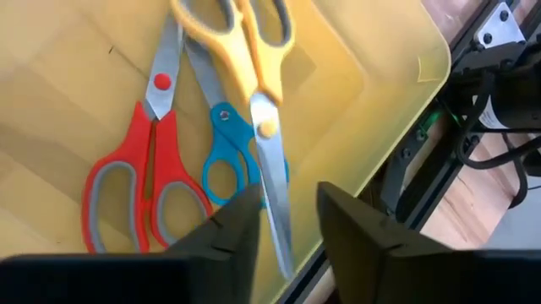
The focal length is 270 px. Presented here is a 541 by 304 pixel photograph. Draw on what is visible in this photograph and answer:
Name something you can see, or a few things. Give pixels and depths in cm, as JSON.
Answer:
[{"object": "black frame rail", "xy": [424, 182], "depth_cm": 24.6}, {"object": "yellow bin", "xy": [372, 109], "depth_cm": 22.4}]

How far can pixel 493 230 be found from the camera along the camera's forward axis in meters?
0.30

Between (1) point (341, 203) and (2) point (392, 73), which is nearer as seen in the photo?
(1) point (341, 203)

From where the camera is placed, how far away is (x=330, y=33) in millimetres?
213

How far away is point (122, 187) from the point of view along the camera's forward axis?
0.17 meters

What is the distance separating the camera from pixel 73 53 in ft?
0.51

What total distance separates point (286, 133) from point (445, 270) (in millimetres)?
168

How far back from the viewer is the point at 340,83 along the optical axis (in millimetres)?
218

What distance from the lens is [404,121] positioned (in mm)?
169

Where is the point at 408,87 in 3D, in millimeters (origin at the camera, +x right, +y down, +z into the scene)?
(100, -45, 195)

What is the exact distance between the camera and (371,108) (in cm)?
22.5

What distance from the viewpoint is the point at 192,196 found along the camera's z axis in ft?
0.61

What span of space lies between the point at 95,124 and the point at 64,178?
36 mm

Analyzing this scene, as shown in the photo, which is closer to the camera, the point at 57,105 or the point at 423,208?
the point at 57,105

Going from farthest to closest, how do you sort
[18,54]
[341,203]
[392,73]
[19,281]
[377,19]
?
[392,73]
[377,19]
[18,54]
[341,203]
[19,281]

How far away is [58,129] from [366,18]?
21.0cm

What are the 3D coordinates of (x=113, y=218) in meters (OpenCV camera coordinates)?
(-0.097, 0.043, 0.170)

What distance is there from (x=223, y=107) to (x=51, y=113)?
0.10m
